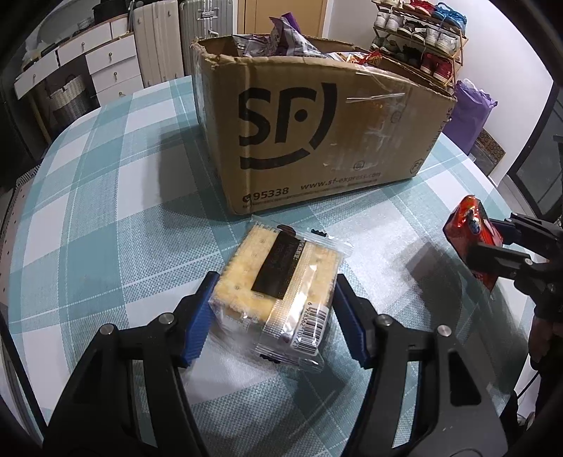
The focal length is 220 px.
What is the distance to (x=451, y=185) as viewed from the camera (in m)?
0.206

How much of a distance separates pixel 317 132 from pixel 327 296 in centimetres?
8.7

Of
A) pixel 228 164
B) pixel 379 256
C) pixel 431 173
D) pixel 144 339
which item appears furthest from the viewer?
pixel 431 173

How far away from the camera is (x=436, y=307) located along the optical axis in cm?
12.2

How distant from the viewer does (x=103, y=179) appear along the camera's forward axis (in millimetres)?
172

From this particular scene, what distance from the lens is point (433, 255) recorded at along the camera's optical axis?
0.485 ft

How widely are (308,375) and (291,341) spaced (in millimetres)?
37

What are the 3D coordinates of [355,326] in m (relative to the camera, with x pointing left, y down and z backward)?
(-0.033, 0.043, -0.077)

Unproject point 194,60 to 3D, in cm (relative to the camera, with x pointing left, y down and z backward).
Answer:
(6.4, -12.6, -12.6)

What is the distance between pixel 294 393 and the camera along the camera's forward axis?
3.60 inches

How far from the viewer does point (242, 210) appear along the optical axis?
0.471ft

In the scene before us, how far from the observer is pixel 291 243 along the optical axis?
0.123m

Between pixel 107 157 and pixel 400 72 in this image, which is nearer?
pixel 400 72

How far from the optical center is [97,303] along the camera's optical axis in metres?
0.106

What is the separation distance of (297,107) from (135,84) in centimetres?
157.9

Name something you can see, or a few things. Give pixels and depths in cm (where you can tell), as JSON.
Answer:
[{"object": "shoe rack", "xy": [422, 35]}, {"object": "clear-wrapped cracker pack", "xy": [282, 281]}, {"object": "purple bag", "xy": [468, 113]}, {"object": "open SF cardboard box", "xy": [317, 134], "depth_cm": 11.1}]

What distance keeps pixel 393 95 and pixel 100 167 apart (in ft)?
0.933

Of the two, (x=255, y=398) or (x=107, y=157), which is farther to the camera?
(x=107, y=157)
